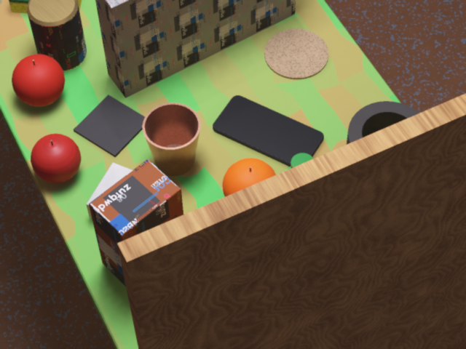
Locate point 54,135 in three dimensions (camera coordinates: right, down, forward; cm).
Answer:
(-24.6, -5.4, 153.2)

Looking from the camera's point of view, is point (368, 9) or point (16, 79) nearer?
point (16, 79)

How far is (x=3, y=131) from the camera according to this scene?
266.0 centimetres

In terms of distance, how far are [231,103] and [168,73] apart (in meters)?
0.111

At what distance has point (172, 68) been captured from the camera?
5.423 ft

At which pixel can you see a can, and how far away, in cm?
[58,31], 159.5 cm

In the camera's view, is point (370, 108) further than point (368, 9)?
No

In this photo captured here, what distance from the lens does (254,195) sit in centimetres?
94.2

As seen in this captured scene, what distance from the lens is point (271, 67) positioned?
1665mm

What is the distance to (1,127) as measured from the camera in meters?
2.667

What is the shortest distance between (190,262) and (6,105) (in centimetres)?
76.1

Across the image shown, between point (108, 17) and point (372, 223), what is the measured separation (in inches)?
23.48

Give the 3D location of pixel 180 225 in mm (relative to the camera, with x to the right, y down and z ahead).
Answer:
(-44, 42, 927)

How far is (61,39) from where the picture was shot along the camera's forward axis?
63.38 inches

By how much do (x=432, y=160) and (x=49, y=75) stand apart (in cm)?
73.0

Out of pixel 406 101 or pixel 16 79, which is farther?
pixel 406 101

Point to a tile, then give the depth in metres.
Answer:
(111, 126), 1.608 metres

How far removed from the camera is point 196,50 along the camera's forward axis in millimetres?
1654

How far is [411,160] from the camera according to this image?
3.302ft
